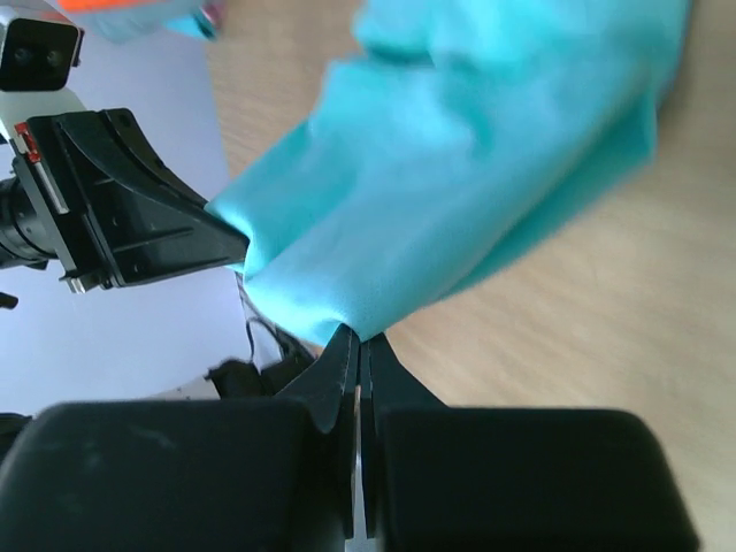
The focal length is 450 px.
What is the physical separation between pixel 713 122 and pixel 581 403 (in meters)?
0.164

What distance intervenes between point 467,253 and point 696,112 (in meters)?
0.108

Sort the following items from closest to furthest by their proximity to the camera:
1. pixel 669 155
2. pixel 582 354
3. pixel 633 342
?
pixel 669 155
pixel 633 342
pixel 582 354

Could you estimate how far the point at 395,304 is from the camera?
0.448 feet

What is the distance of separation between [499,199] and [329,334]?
79 mm

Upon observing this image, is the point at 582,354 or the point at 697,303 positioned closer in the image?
the point at 697,303

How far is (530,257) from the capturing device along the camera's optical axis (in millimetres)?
262

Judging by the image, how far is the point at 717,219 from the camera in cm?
17.6

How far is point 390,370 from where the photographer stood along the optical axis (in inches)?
3.82

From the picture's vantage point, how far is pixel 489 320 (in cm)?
31.0

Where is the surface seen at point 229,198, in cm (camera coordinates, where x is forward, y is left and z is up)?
(24.6, 7.7, 4.2)

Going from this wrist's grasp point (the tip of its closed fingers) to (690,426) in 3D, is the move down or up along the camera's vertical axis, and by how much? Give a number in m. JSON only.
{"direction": "down", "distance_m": 0.054}

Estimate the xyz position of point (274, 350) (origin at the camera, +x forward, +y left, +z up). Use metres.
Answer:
(0.783, 0.166, -0.130)

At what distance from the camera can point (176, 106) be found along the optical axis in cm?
71.8

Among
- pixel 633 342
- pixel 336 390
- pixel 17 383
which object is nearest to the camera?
pixel 336 390

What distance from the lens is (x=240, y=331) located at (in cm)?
96.8

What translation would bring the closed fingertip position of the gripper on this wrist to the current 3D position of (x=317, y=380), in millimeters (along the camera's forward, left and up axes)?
(-58, 8, -3)

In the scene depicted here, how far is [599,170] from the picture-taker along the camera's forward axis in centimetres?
18.7

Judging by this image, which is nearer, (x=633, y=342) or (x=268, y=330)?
(x=633, y=342)

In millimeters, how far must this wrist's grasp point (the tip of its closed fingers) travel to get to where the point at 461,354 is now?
219

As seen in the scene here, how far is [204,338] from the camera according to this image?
3.028ft

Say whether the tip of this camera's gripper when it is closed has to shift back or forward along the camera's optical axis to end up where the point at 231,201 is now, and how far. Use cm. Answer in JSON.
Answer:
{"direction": "forward", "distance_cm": 9.5}

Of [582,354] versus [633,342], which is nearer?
[633,342]

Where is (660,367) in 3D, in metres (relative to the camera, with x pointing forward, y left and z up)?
(0.215, -0.140, -0.044)

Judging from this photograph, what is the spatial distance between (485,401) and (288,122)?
13.47 inches

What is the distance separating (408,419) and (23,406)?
3.190ft

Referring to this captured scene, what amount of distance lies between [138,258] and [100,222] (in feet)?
0.092
